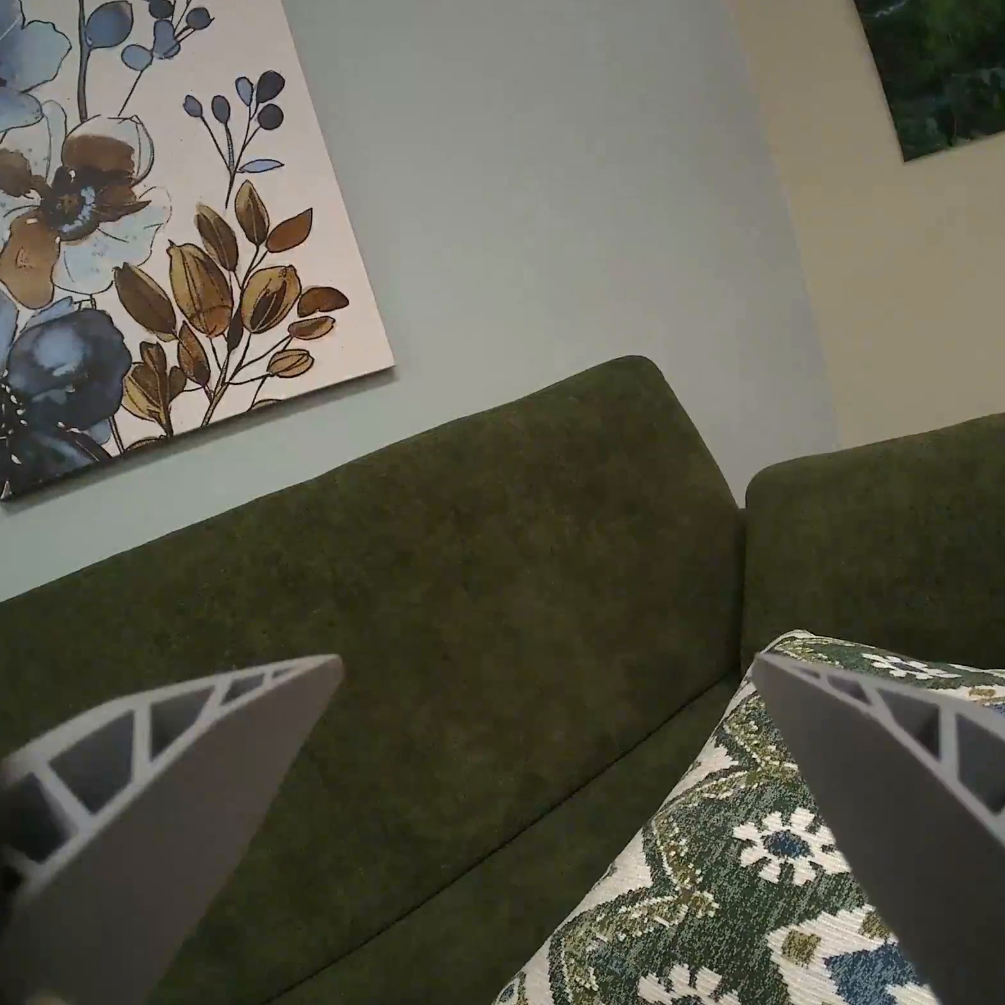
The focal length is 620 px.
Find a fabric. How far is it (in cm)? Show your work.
Location: (518, 580)
Endpoints: (258, 500), (464, 873)
Span in pixels = √((464 − 258)² + (873 − 500)²) = 426 px
True span ≈ 43.5 cm
Distance = focal length × true span ÷ span in pixels = 620 × 43.5 ÷ 426 = 63.3 cm
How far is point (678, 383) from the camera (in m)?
1.41
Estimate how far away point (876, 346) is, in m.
1.56
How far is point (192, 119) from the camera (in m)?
0.83
